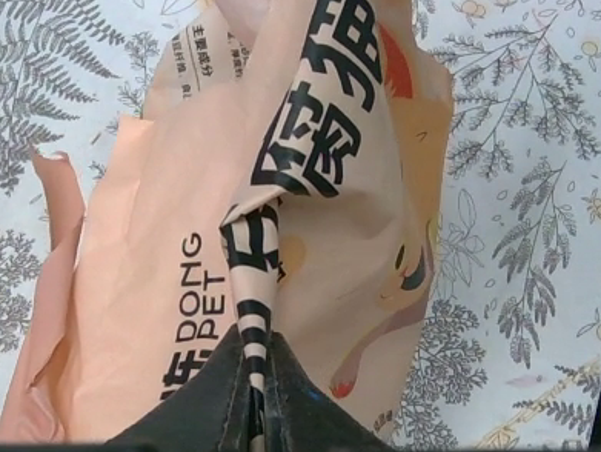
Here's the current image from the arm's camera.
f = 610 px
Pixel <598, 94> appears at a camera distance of 33.9 cm.
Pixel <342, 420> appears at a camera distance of 8.7 cm.
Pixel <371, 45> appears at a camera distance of 15.0 cm.
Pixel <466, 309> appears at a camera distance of 28.9 cm.
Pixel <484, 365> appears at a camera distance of 28.0 cm.
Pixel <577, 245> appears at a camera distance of 30.6 cm.
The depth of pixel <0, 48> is 31.9 cm.
